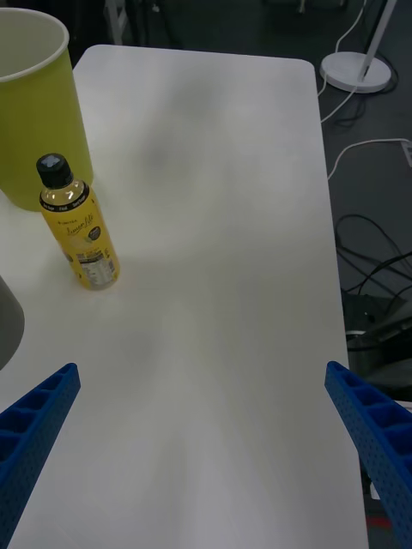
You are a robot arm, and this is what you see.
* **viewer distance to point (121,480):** 36.5 centimetres
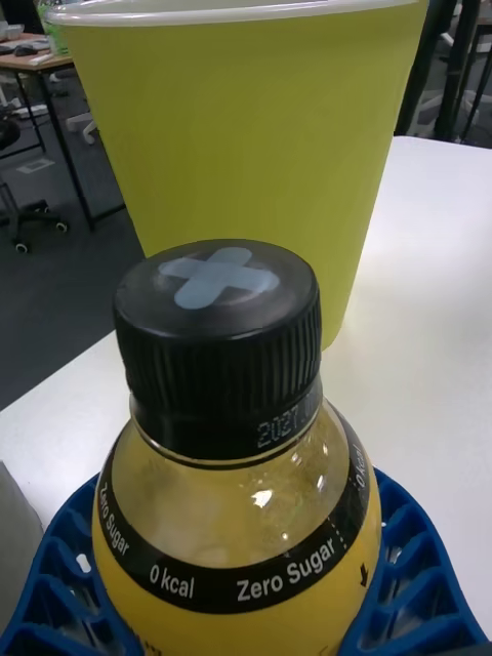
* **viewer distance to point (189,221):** 22.7 centimetres
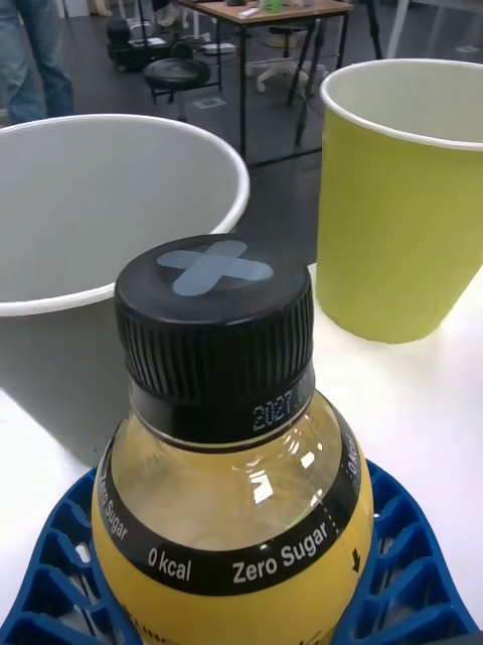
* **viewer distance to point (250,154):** 222.5 centimetres
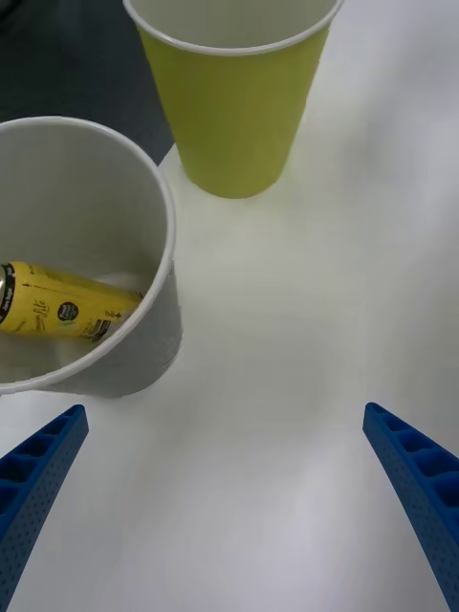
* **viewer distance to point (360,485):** 39.7 centimetres
